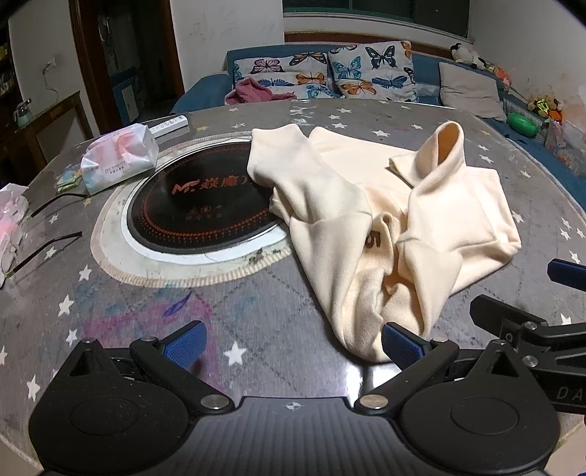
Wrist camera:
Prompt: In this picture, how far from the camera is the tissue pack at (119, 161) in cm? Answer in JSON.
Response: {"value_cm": 31.9}

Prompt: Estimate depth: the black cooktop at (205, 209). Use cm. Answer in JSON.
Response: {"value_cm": 29.1}

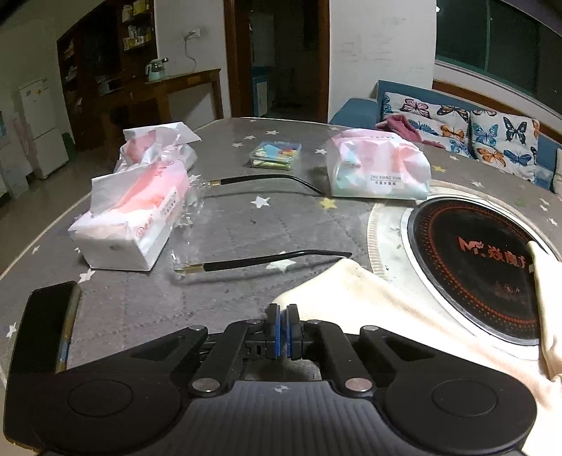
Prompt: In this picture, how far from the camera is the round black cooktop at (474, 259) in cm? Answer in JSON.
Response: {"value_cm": 22.0}

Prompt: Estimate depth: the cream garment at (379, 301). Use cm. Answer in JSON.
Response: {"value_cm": 18.3}

